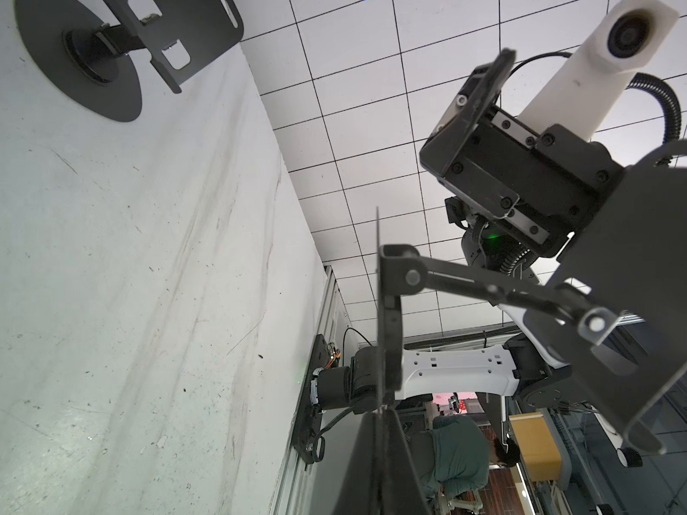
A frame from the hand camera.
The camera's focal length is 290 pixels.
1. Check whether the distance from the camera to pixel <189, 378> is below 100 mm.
nope
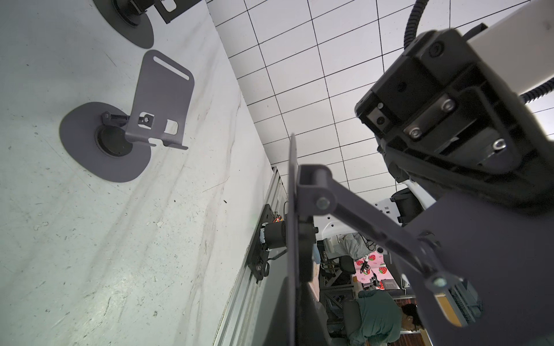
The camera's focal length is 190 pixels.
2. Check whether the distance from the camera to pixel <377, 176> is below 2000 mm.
yep
